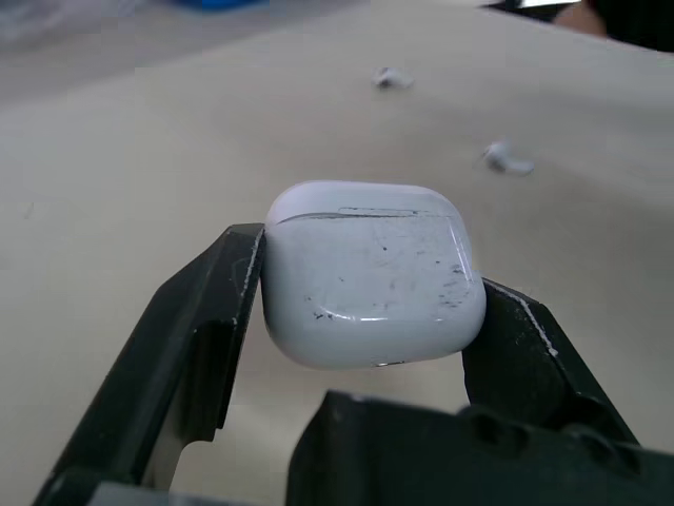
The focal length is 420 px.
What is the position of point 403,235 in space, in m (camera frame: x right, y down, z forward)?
(0.014, -0.004, 0.091)

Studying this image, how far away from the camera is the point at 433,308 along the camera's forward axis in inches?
3.26

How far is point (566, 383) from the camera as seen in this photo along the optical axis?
2.62 inches

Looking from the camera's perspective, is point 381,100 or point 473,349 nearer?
point 473,349

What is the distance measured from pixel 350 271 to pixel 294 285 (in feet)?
0.038

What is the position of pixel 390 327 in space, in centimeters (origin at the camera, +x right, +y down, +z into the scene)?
(1.0, 1.4, 8.0)

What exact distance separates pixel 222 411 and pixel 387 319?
1.33 inches

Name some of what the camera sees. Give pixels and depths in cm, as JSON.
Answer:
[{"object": "earbud case", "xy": [369, 278], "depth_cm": 8.4}]

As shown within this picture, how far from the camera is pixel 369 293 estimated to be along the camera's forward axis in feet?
0.270

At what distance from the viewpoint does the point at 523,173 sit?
10.03 inches

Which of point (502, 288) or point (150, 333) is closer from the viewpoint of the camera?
point (150, 333)

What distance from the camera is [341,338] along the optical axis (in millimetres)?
78

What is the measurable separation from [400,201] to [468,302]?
2.7 cm

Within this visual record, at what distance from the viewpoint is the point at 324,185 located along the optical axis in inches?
3.82

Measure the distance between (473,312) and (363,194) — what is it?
0.116ft

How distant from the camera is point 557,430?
0.067 metres

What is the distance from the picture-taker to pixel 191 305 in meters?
0.067

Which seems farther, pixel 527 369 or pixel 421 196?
pixel 421 196
